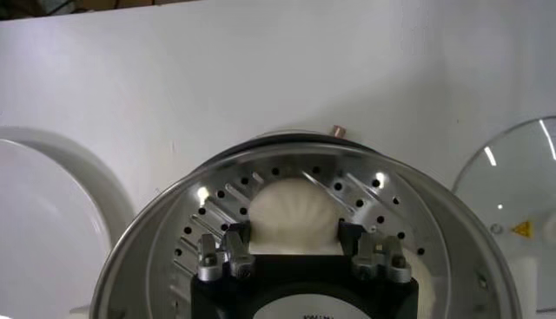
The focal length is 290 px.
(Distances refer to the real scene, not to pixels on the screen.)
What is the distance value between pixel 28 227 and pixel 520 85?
27.71 inches

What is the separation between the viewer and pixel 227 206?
0.824 ft

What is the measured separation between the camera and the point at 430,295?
0.262 m

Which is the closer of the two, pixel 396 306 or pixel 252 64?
pixel 396 306

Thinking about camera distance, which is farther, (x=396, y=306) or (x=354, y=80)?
(x=354, y=80)

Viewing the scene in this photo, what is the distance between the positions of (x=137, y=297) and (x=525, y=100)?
51.8 cm

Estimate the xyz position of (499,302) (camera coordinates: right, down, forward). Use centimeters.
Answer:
(14.9, 9.6, 19.5)

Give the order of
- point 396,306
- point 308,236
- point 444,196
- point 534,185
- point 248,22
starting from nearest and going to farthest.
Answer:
point 396,306 < point 444,196 < point 308,236 < point 248,22 < point 534,185

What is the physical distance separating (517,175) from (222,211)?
1.343 feet

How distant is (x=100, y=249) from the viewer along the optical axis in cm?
39.1

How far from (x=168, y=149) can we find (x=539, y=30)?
51.8cm

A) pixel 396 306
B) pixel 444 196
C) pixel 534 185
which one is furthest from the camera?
pixel 534 185

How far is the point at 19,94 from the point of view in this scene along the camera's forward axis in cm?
37.8

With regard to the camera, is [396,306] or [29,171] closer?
[396,306]

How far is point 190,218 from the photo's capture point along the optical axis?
25.2cm

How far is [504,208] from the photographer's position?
404mm

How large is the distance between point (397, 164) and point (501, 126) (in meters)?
0.327

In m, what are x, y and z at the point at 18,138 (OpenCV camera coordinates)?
(-0.355, -0.033, 0.386)

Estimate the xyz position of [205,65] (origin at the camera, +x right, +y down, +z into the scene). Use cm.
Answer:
(-9.9, -12.8, 37.7)

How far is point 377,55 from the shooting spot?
1.239ft

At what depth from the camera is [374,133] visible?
15.38 inches

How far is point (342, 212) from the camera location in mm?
253

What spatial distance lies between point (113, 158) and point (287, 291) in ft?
1.154
